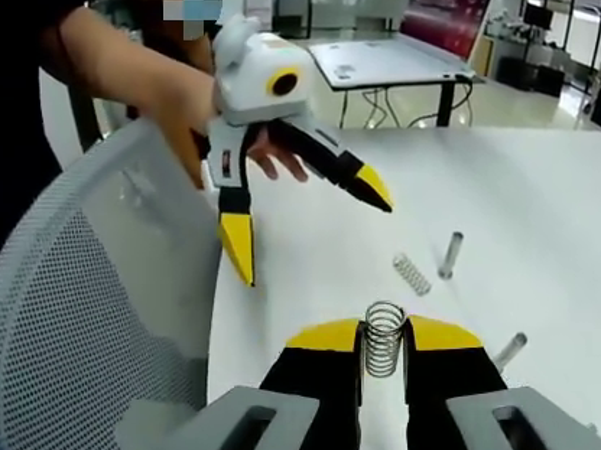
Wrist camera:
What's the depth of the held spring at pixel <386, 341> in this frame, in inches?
4.4 in
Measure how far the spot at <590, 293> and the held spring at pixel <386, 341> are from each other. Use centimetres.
31.9 cm
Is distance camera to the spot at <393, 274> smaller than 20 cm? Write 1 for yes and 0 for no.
0
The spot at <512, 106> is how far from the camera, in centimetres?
309.5 cm
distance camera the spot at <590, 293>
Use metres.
0.230 m
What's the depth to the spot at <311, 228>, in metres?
0.378 m
